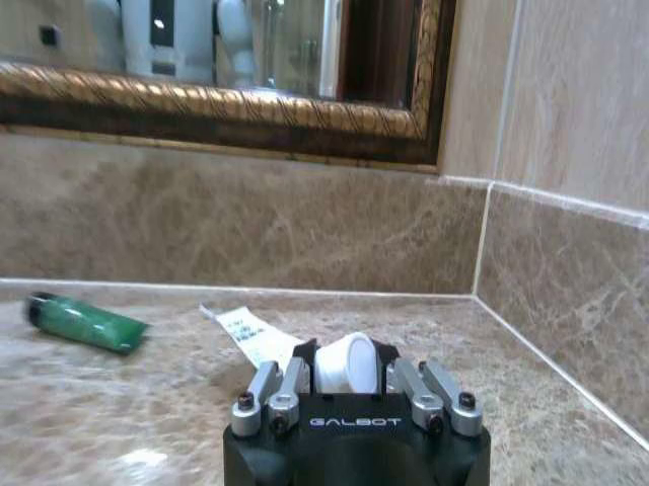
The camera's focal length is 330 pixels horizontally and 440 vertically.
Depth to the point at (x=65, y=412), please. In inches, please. approximately 8.8 inches
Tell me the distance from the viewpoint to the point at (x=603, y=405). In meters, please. approximately 0.278 meters
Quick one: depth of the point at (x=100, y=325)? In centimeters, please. approximately 28.4 centimeters
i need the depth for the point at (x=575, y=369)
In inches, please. approximately 12.0 inches
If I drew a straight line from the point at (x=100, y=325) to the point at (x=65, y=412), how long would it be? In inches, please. approximately 2.8 inches
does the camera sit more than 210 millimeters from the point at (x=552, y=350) yes
